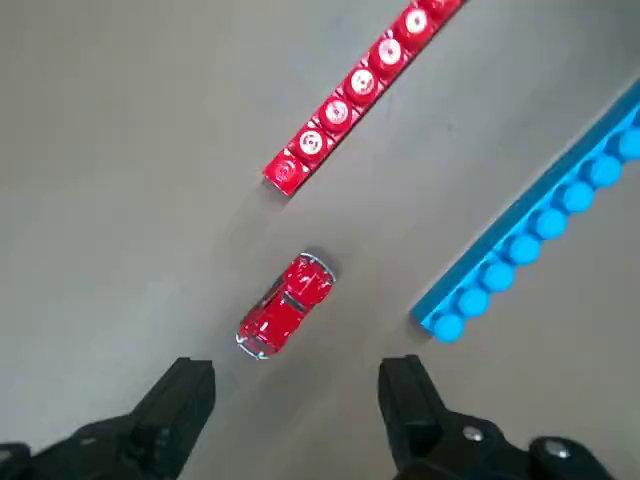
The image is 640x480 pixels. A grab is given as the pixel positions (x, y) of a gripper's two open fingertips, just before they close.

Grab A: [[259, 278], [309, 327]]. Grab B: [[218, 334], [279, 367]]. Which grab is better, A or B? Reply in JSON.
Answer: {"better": "A", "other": "slips"}

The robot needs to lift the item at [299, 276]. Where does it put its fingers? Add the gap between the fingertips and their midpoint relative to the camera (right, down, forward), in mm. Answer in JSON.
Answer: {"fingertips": [[258, 285], [307, 325]], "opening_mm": 63, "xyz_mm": [-40, 61, 383]}

